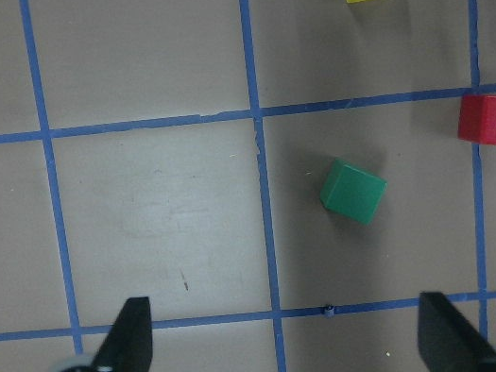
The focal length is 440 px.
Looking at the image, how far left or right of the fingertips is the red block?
right by 0.231 m

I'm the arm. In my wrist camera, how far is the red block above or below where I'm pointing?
up by 0.054 m

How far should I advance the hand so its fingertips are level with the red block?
approximately 0.280 m

